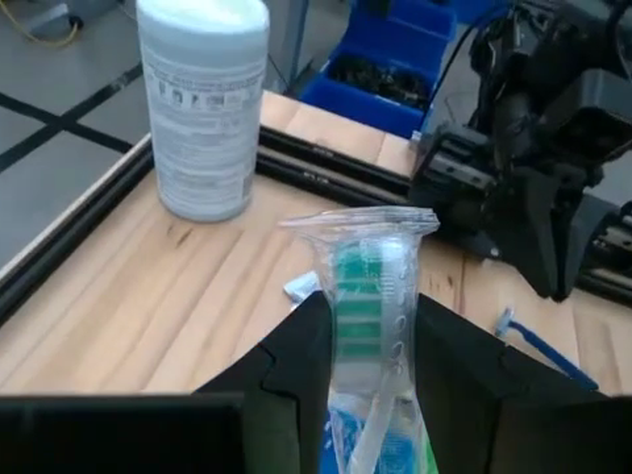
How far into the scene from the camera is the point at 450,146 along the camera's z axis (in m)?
0.293

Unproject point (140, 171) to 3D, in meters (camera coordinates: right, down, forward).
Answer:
(-0.200, -0.074, 0.493)

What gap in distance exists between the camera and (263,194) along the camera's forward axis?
1.713 ft

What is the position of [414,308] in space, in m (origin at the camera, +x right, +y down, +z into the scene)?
(0.023, 0.017, 0.098)

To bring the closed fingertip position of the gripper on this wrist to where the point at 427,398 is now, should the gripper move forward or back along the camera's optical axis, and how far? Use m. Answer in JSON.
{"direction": "back", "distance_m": 0.020}

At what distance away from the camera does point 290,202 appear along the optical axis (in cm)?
52.0

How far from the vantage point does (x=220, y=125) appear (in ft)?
1.257

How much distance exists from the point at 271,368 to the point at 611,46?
0.327 metres

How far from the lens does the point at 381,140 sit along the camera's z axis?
2.100ft

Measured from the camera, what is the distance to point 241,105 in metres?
0.380

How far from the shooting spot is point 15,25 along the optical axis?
221.4 centimetres

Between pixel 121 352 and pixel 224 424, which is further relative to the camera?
pixel 121 352

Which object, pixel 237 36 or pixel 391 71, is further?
pixel 391 71

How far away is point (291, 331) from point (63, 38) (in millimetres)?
2700

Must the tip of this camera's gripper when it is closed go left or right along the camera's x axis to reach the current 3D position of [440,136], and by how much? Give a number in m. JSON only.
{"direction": "right", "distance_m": 0.068}

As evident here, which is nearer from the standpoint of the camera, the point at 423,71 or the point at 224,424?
the point at 224,424

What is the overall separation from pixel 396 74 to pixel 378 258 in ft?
7.779

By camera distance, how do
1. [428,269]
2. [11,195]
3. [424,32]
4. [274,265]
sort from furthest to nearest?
[424,32] → [11,195] → [428,269] → [274,265]

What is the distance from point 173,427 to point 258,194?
1.618ft

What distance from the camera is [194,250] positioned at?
448 millimetres

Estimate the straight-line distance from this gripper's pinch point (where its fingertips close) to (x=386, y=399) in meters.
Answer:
0.024

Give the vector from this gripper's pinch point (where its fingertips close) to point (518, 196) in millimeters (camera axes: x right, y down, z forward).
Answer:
(117, -46, 162)

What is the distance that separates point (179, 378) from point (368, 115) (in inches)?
74.02

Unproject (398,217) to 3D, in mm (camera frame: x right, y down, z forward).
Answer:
(21, -5, 110)

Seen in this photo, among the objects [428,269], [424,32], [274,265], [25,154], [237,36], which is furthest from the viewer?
[424,32]

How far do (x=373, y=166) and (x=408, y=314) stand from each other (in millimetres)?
476

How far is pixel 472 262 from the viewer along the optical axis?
1.669 ft
